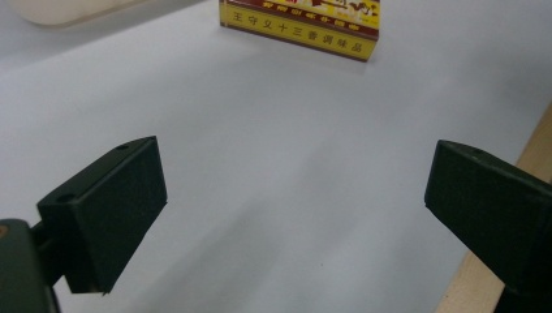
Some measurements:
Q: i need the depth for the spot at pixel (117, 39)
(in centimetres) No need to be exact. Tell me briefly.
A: Seen from the camera, the spot at pixel (117, 39) lies at a depth of 20 centimetres.
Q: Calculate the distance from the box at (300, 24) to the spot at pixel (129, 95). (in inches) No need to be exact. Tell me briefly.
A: The 3D distance between the box at (300, 24) and the spot at pixel (129, 95) comes to 5 inches.
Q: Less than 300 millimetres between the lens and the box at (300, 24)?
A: Yes
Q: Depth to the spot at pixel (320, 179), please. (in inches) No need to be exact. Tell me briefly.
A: The range from the camera to the spot at pixel (320, 179) is 7 inches.
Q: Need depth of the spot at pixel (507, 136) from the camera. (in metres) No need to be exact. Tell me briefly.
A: The distance between the lens and the spot at pixel (507, 136) is 0.20 metres.
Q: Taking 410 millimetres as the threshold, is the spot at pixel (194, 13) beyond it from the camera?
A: No
